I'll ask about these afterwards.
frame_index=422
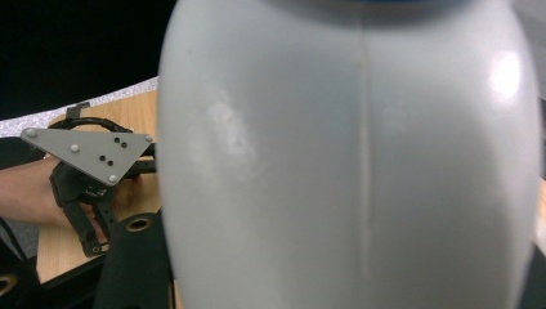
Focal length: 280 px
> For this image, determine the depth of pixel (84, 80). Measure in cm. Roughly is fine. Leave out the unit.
112
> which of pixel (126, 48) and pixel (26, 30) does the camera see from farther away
pixel (126, 48)
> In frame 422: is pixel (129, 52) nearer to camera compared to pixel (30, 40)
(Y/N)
N.
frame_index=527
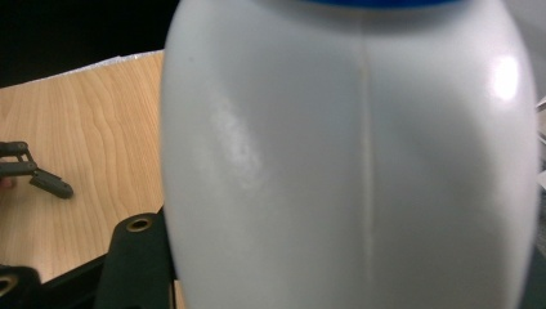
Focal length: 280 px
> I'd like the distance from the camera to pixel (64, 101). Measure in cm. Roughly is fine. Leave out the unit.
40
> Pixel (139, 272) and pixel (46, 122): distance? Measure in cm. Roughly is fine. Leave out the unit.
42
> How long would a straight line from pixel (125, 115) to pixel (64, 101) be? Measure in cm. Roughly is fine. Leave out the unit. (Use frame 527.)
10
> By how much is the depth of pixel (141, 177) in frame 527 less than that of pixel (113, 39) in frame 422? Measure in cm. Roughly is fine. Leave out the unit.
74
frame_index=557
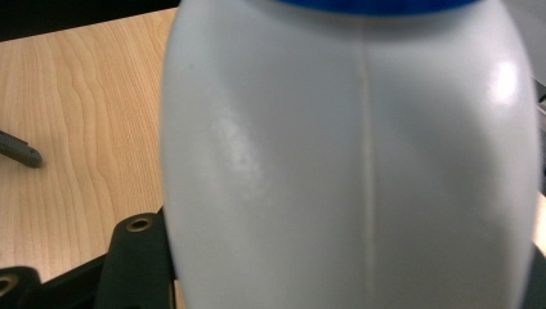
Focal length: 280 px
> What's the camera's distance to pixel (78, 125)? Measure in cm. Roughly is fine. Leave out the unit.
30
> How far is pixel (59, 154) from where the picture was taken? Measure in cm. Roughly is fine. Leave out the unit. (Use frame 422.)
21
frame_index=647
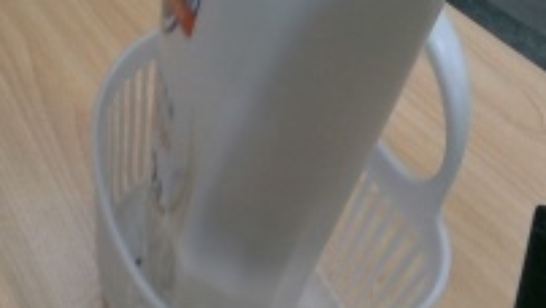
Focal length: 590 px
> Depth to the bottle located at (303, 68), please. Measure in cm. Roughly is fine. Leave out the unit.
10
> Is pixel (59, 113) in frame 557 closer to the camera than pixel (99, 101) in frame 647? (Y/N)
N.
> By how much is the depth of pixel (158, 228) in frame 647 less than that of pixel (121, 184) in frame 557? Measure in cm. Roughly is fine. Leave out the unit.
8
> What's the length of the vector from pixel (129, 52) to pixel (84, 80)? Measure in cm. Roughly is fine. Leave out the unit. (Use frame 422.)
21
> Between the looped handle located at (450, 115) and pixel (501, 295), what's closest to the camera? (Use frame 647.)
looped handle located at (450, 115)
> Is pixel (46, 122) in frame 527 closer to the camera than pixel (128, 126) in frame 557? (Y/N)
N.
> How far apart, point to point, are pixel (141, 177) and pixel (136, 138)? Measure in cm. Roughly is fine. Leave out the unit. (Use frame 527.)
6
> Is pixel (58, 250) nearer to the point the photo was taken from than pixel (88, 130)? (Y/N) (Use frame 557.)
Y.
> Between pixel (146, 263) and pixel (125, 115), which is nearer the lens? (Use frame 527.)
pixel (146, 263)
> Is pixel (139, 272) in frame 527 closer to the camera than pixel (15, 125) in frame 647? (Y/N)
Y.
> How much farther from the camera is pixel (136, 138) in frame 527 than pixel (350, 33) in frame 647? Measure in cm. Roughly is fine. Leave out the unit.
27
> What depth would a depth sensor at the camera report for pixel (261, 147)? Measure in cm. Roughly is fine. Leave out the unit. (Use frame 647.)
12
